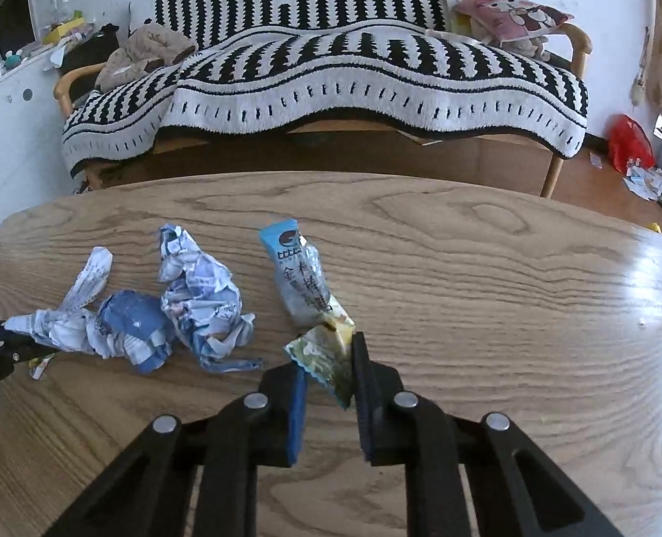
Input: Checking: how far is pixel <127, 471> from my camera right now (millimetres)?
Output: roughly 45 millimetres
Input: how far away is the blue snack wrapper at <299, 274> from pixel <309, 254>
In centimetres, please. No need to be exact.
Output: roughly 1 centimetre
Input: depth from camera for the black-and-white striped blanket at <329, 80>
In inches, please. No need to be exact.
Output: roughly 22 inches
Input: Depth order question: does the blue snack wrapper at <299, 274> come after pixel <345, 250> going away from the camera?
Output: no
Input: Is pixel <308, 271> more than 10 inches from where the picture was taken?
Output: no
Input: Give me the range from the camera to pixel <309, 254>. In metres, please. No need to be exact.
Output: roughly 0.14 metres
